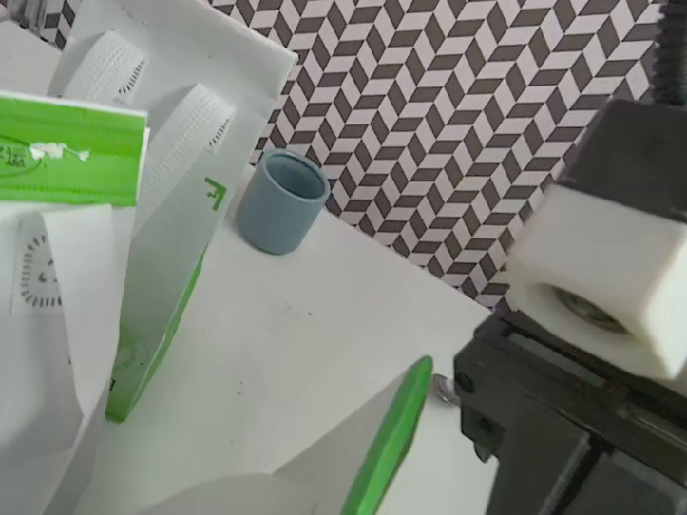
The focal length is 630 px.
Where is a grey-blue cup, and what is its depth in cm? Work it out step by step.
Position in the image: (287, 189)
Edges: (257, 248), (305, 158)
Span in pixels = √((305 − 257)² + (248 − 158)²) = 102 px
Real span ≈ 9.7 cm
Depth = focal length × real span / span in pixels = 630 × 9.7 / 102 = 59.9 cm
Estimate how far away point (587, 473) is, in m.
0.169
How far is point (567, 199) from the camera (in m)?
0.134
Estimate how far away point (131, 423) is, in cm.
43.8
